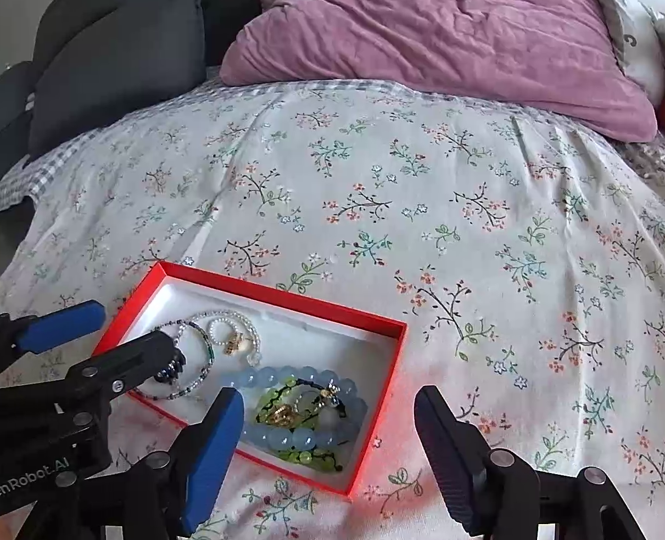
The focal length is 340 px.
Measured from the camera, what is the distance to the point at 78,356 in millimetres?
229

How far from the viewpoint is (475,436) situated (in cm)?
7.9

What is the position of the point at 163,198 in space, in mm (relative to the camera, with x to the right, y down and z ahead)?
(-207, -93, 375)

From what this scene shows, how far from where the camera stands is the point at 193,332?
20.4 cm

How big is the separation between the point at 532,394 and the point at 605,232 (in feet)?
0.633

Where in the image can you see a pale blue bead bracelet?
(301, 439)

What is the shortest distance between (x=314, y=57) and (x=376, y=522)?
615 millimetres

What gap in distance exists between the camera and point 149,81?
627 millimetres

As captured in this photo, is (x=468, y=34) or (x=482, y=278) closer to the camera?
(x=482, y=278)

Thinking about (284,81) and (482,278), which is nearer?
(482,278)

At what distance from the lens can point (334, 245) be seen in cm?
28.0

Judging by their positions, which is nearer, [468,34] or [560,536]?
[560,536]

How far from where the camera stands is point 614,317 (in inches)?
7.98

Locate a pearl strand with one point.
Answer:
(240, 321)

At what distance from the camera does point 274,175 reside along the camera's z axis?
0.339 metres

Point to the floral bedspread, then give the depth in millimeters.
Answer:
[548,249], 255 millimeters

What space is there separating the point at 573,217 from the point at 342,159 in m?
0.239

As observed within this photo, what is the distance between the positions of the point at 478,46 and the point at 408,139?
291mm

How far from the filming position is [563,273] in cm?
23.7

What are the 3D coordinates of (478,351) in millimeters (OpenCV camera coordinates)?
(99, 54, 211)
